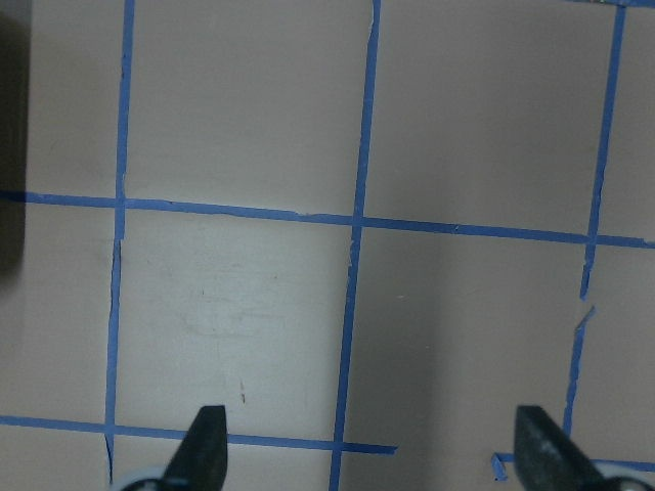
The 3D distance between pixel (287, 157) and pixel (57, 49) comes to 24.7cm.
The camera depth at pixel (405, 221) is 48.0cm.
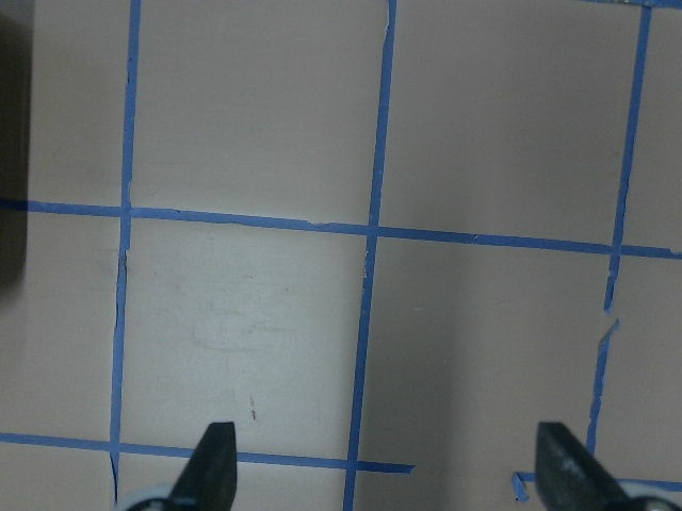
The 3D distance between pixel (3, 296) and pixel (31, 82) comes to 20.9cm.
The camera depth at pixel (3, 296) is 48.2cm.
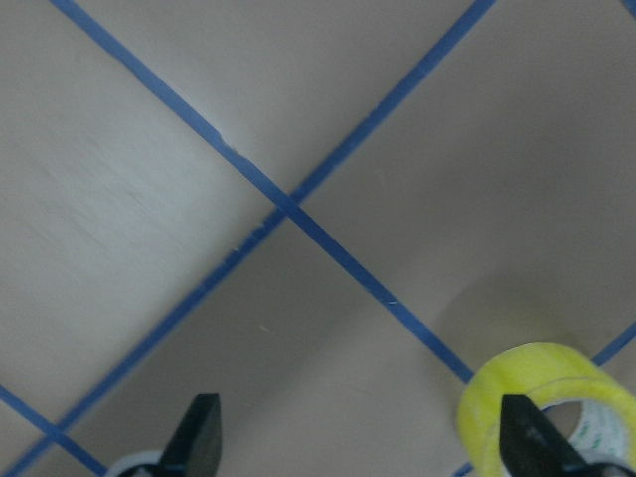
The 3D distance between pixel (541, 206) and pixel (617, 176) comes to 5.3cm.
The camera depth at pixel (329, 204) is 29.7cm.
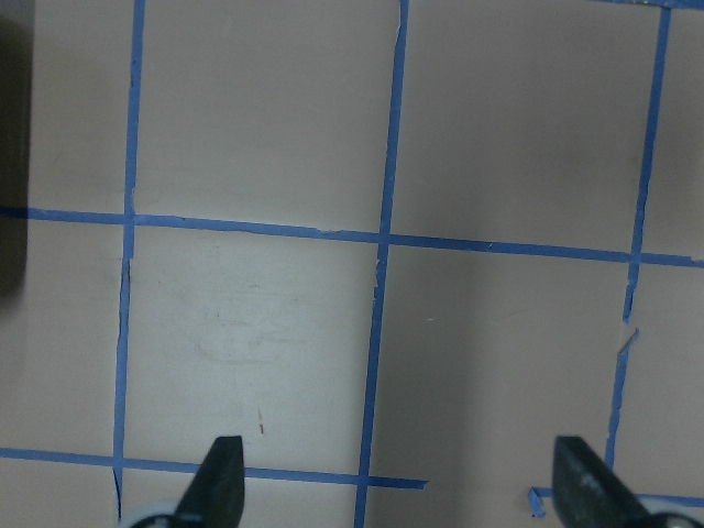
The 3D distance between pixel (57, 435) and pixel (162, 483) comes to 11.1cm.
The camera depth at pixel (127, 330) is 48.5cm.
